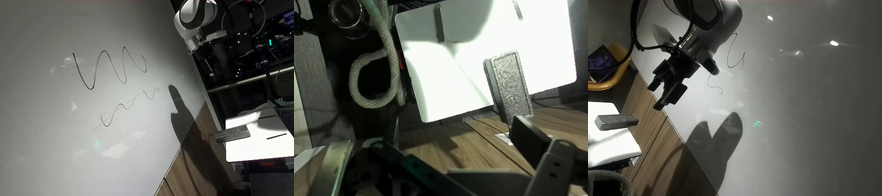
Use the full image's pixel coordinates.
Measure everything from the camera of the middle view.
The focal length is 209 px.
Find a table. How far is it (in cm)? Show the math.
Location: (429, 85)
Endpoints: (407, 69), (569, 25)
Size in the image = √((569 − 407)² + (69 − 25)²) = 168 px
Actual size ≈ 29.8 cm
Distance = focal length × actual size / size in the image = 209 × 29.8 / 168 = 37.1 cm
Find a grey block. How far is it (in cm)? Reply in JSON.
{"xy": [512, 82], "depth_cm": 36.2}
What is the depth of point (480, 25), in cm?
36.4
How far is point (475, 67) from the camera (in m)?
0.37
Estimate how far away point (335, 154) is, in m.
0.10
